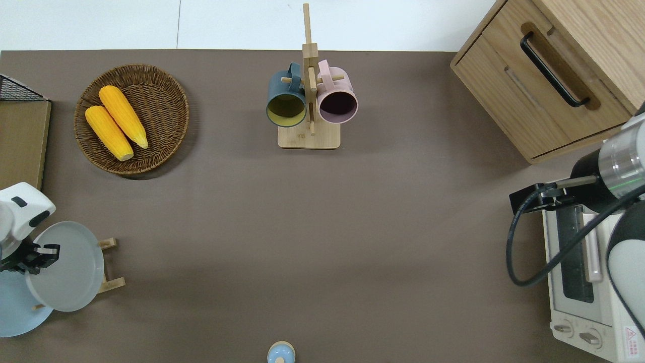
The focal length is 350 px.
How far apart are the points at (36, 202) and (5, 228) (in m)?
0.062
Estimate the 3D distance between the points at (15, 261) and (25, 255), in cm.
1.5
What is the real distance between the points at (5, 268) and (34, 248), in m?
0.046
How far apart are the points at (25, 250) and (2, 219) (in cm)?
11.0
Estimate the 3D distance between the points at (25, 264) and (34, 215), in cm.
13.9
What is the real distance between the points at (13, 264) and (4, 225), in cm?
11.1
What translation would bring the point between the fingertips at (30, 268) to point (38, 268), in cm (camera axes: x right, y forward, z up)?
2.7, -1.6, 0.5
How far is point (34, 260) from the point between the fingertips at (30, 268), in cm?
5.4
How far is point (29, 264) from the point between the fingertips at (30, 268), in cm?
7.3
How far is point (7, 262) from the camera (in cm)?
53.2
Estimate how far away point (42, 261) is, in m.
0.619
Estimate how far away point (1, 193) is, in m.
0.518
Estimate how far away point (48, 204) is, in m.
0.540
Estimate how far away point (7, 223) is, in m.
0.480
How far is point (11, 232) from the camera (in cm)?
49.0
